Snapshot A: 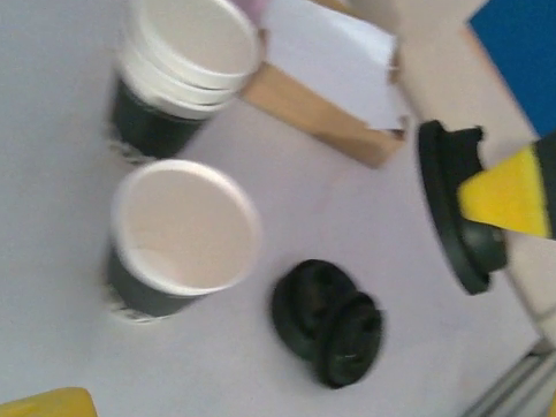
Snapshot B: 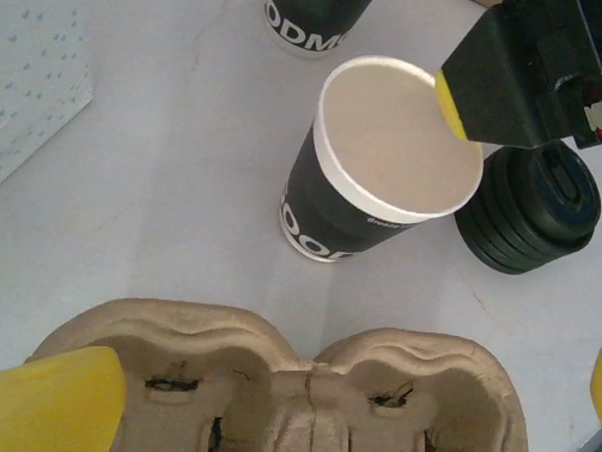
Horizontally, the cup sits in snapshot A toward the left.
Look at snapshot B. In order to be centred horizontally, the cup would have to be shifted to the left.
